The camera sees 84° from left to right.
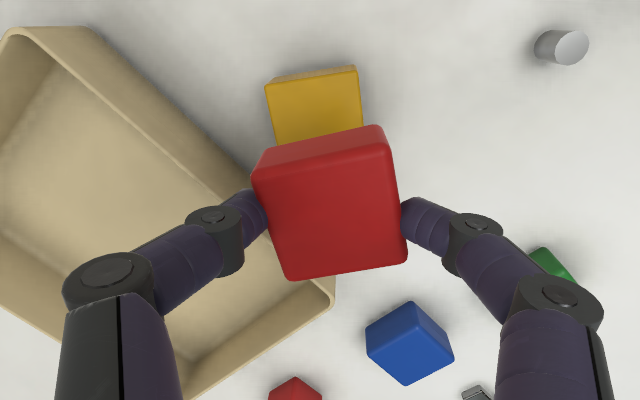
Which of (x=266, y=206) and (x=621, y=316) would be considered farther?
(x=621, y=316)

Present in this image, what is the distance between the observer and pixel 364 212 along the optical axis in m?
0.125

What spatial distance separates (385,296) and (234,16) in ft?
0.727

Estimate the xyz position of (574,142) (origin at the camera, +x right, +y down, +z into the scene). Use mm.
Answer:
(157, -35, 219)

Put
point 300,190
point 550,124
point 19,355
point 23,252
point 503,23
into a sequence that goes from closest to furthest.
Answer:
point 300,190 → point 503,23 → point 550,124 → point 23,252 → point 19,355

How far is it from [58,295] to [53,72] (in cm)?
16.6

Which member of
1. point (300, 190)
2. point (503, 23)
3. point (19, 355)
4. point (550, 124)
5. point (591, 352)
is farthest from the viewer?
point (19, 355)

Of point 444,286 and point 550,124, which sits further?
point 444,286

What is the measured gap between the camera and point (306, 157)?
0.121 m

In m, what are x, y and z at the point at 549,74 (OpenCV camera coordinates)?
(0.131, -0.072, 0.203)

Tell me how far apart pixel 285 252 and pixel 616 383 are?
354 mm

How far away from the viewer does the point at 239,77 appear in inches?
8.40

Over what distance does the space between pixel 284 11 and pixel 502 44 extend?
12.2cm

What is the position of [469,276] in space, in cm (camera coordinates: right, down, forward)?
(4.4, 2.2, 10.4)

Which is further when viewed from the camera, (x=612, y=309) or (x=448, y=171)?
(x=612, y=309)

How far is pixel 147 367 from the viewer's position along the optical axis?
0.064m

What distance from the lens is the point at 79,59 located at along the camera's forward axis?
0.176 m

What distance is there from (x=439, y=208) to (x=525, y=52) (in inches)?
5.31

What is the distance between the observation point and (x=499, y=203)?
24.1 centimetres

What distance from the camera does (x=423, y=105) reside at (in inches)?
8.45

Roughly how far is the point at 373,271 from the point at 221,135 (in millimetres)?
148

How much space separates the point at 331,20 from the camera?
197 mm

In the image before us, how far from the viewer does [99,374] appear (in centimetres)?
6.1
